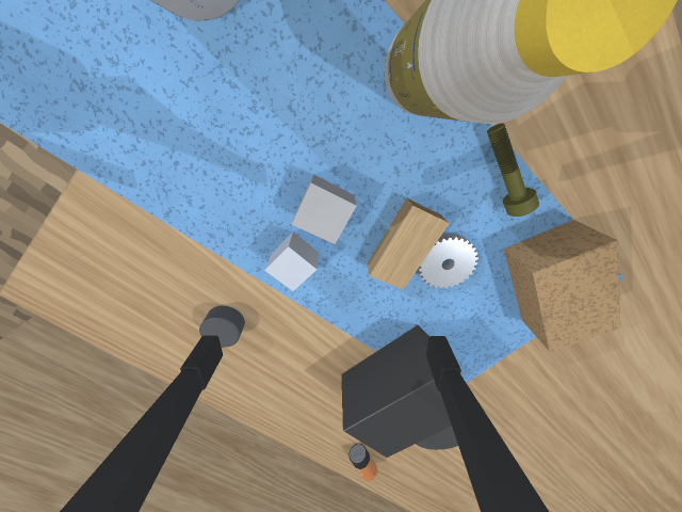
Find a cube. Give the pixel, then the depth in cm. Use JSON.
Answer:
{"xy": [292, 261], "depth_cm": 22.3}

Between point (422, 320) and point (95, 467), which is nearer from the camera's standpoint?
point (422, 320)

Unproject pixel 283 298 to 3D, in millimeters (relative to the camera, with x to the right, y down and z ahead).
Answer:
(-56, 41, 277)

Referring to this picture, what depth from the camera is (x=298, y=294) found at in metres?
0.275

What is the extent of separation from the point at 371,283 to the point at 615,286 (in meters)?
0.195

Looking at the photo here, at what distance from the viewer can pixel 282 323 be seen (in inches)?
11.52

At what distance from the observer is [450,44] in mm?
96

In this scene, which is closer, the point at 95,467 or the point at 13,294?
the point at 13,294

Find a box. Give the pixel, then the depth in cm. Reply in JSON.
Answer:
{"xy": [393, 397], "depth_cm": 25.6}

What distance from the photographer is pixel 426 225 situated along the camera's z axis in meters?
0.222

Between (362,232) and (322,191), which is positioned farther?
(362,232)

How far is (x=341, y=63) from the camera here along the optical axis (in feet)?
0.615

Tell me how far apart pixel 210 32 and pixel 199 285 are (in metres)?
0.198

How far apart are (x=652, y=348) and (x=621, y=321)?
6.9 cm

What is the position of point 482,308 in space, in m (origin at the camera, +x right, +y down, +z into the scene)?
(0.145, 0.054, 0.288)

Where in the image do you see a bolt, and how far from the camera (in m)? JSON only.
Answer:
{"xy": [512, 175], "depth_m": 0.208}

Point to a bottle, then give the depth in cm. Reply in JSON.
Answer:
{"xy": [501, 47], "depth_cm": 8.3}

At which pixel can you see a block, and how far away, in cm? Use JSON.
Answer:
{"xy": [324, 209], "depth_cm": 20.6}

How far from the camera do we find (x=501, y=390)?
1.155 feet

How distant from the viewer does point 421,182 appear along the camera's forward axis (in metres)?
0.226

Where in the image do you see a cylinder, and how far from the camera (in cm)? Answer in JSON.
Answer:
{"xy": [223, 324], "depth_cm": 26.5}

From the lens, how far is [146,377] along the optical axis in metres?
0.526

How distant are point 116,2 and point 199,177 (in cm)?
10.7
